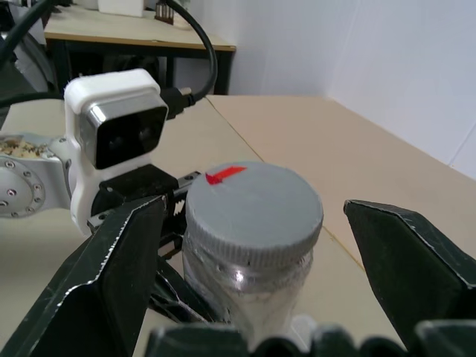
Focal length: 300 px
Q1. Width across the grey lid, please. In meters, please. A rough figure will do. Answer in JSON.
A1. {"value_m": 0.05}

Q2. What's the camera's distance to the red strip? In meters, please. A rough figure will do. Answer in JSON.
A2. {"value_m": 0.11}

